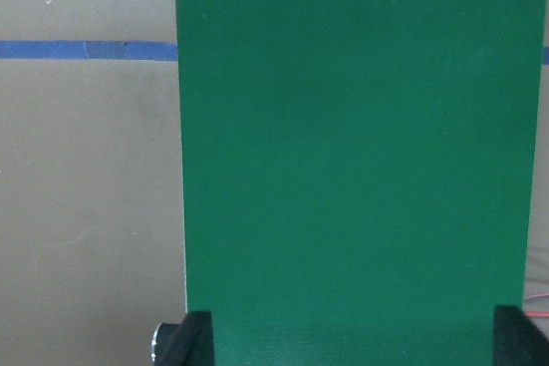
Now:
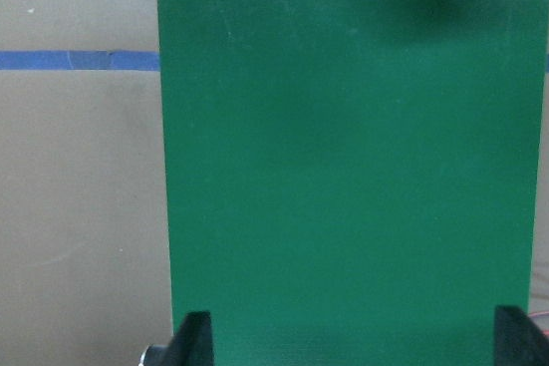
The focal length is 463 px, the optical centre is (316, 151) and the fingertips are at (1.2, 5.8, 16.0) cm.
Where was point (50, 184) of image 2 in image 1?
[65, 169]
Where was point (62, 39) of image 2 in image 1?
[78, 29]
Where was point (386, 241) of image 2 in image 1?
[387, 231]
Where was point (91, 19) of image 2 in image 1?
[106, 10]
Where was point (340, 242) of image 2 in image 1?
[344, 232]
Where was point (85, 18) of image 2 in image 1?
[100, 9]
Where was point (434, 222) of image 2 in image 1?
[434, 211]
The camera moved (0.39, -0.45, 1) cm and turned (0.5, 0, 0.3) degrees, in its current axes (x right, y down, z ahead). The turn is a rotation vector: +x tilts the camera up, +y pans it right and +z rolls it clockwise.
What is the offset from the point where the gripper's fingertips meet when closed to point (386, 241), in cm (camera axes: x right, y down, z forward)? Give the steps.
Match in image 1: (387, 231)
Lens distortion: small
With the camera's turn undone = (387, 231) rotated by (-0.5, 0, -0.3) degrees = (388, 235)
Parallax in y = 235 - 241 = -6 px, too small to triangulate
Depth ≈ 19.0 cm
Right of the camera = (x - centre x) * depth / focal length = (386 - 316) * 19.0 / 463 = 2.9 cm
Down from the camera = (y - centre y) * depth / focal length = (241 - 151) * 19.0 / 463 = 3.7 cm
From the fingertips = (right, down, depth) - fingertips = (2.9, 3.7, 19.0) - (1.2, 5.8, 16.0) = (1.7, -2.1, 3.0) cm
Is that point where the fingertips would close? no
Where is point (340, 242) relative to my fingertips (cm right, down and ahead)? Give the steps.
Match in image 1: (344, 232)
Lens distortion: small
With the camera's turn undone = (344, 232) rotated by (-0.5, 0, -0.3) degrees = (344, 236)
Parallax in y = 236 - 242 = -6 px, too small to triangulate
Depth ≈ 19.0 cm
Right of the camera = (x - centre x) * depth / focal length = (340 - 316) * 19.0 / 463 = 1.0 cm
Down from the camera = (y - centre y) * depth / focal length = (242 - 151) * 19.0 / 463 = 3.7 cm
From the fingertips = (right, down, depth) - fingertips = (1.0, 3.7, 19.0) - (1.2, 5.8, 16.0) = (-0.2, -2.1, 3.0) cm
Is that point where the fingertips would close? no
